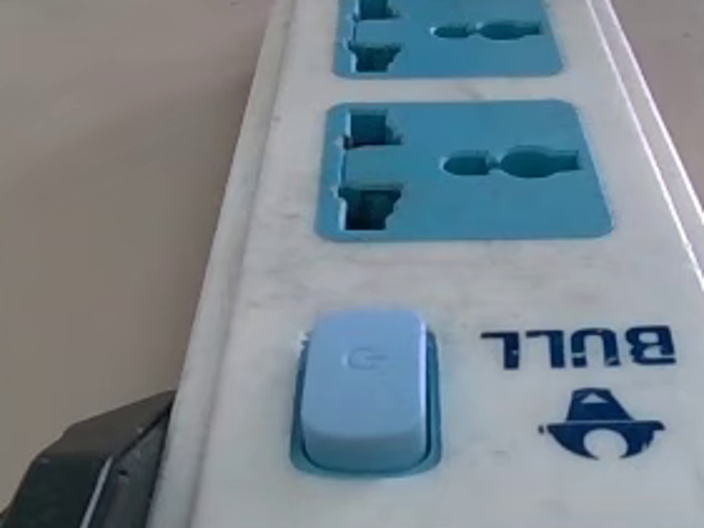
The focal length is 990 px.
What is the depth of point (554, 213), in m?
0.111
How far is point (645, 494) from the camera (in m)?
0.079
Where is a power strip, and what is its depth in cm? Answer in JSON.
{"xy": [489, 486], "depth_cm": 8.0}
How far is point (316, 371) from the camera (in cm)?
8.7
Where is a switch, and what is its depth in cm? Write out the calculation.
Position in the image: (367, 389)
Endpoints: (302, 389), (430, 394)
Size in pixels = sqrt((430 - 302)^2 + (394 - 389)^2) = 128 px
Real size ≈ 1.1 cm
Distance = focal length * real size / size in pixels = 990 * 1.1 / 128 = 8.5 cm
